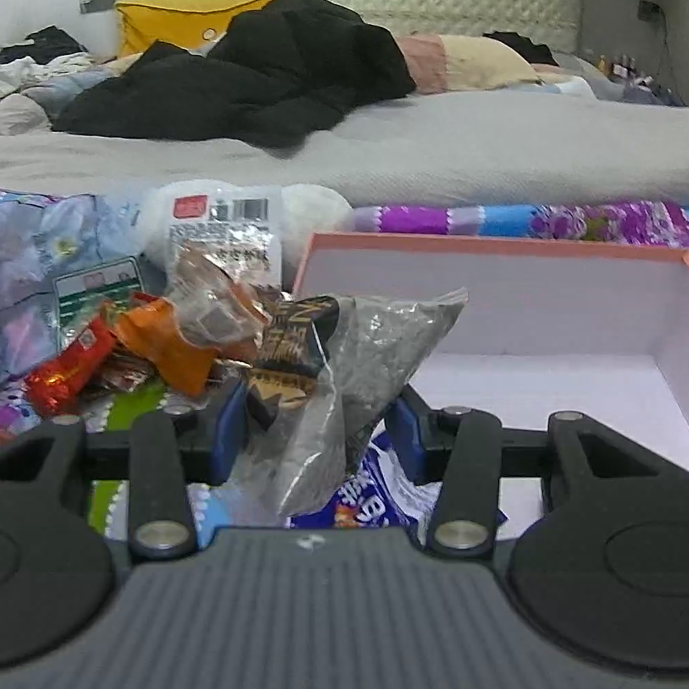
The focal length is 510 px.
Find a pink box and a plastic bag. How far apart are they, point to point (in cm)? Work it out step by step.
Pink box: at (639, 339), depth ≈ 39.9 cm
Plastic bag: at (333, 360), depth ≈ 12.5 cm
Gap in the image plane ≈ 29.9 cm
Depth gap = 39.9 − 12.5 = 27.4 cm
Straight-line distance = √(gap in the image plane² + depth gap²) = √(29.9² + 27.4²) = 40.6 cm
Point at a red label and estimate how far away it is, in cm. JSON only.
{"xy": [188, 208], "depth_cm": 47.6}
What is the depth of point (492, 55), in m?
1.093
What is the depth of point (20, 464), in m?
0.074
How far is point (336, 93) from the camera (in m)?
0.876
